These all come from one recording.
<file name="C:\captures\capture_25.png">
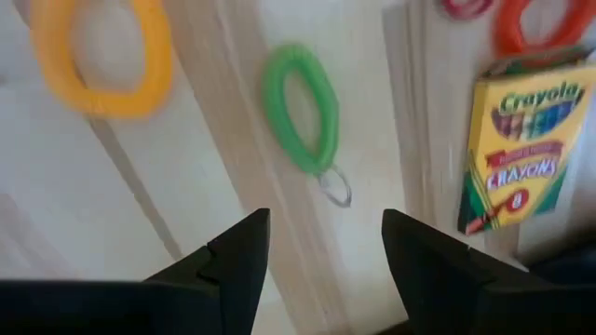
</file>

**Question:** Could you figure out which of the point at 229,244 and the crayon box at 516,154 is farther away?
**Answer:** the crayon box at 516,154

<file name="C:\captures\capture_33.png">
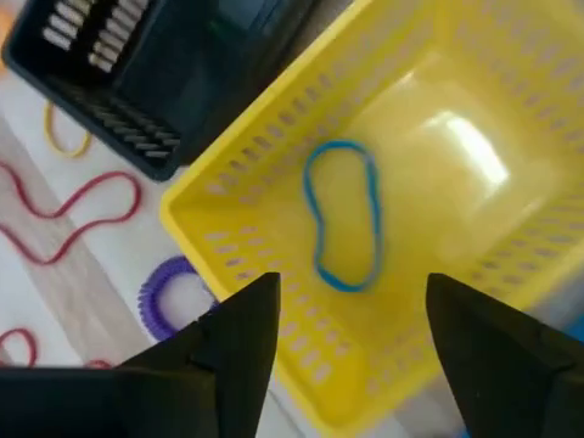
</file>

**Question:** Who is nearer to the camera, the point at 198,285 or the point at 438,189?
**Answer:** the point at 438,189

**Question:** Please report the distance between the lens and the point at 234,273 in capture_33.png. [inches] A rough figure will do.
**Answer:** 6 inches

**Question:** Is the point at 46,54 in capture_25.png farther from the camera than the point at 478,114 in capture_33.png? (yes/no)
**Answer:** no

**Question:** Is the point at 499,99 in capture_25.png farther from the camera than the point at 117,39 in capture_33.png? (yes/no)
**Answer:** no

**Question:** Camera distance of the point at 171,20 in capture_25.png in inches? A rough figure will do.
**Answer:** 5 inches

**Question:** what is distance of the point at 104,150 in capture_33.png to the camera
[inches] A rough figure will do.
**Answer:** 10 inches

